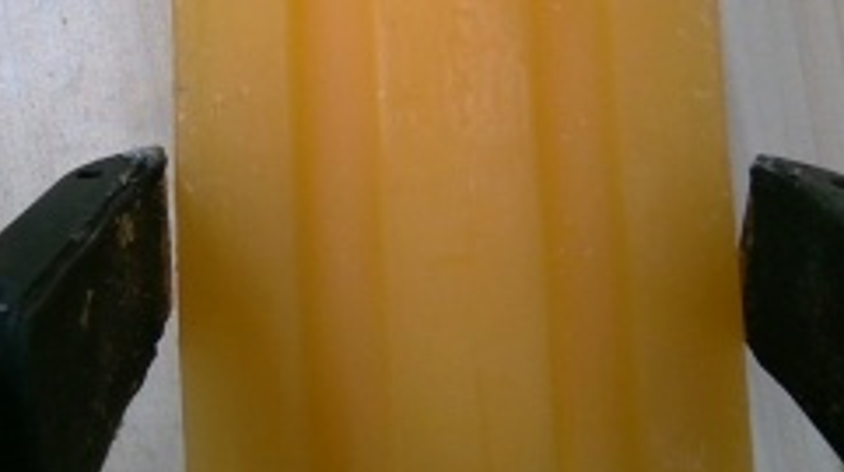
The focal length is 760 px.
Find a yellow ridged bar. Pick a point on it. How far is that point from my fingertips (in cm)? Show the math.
Where the fingertips would meet: at (437, 180), depth: about 11.2 cm
Yellow ridged bar: at (460, 68), depth: about 8.0 cm
Ahead = object depth - fingertip depth = 8.0 - 11.2 = -3.2 cm
Right of the fingertips: about 0.0 cm
Down from the fingertips: about -1.4 cm
Straight-line distance = sqrt(ahead^2 + right^2 + down^2) = sqrt((-3.2)^2 + 0.0^2 + (-1.4)^2) = 3.5 cm
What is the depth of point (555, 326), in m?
0.080
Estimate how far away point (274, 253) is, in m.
0.080
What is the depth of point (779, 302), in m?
0.087
